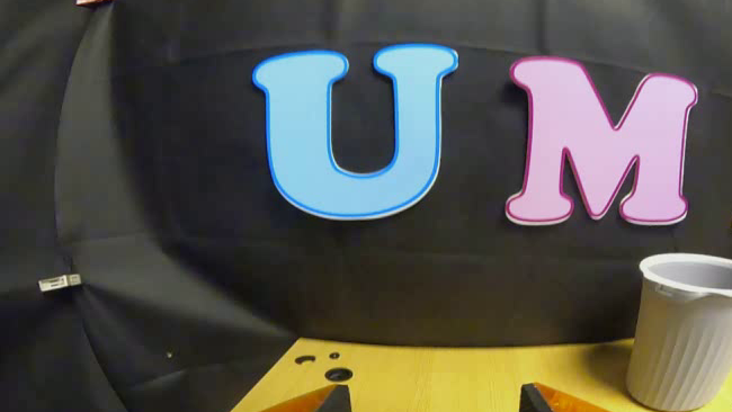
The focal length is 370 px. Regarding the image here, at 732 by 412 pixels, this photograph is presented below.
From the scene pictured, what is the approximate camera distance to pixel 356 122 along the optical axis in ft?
1.76

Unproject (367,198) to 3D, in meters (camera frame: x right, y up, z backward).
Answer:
(0.002, 0.013, -0.555)

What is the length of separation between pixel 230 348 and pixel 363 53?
28.80 inches

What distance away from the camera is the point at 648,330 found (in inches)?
15.09

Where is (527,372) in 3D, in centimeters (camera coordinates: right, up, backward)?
(28.7, -35.0, -54.8)

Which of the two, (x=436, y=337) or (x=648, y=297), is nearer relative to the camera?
(x=648, y=297)

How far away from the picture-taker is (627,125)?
0.45 meters

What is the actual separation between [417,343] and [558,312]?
0.28 metres

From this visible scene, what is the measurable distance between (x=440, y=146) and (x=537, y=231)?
22.1 cm

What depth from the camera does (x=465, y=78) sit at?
0.50 metres

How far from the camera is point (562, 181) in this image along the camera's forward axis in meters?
0.50

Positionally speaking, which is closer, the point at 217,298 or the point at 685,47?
the point at 685,47

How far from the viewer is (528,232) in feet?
1.75

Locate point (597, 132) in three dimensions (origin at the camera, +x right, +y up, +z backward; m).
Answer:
(0.351, 0.138, -0.463)

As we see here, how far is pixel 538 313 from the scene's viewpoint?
0.57 metres

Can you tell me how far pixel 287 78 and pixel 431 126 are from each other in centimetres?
24.5

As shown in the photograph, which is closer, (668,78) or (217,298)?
(668,78)

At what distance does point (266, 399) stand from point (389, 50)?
2.259 feet

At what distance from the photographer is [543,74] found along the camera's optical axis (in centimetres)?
46.6

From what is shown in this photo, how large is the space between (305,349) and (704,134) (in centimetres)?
92.4

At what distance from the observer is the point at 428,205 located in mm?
558
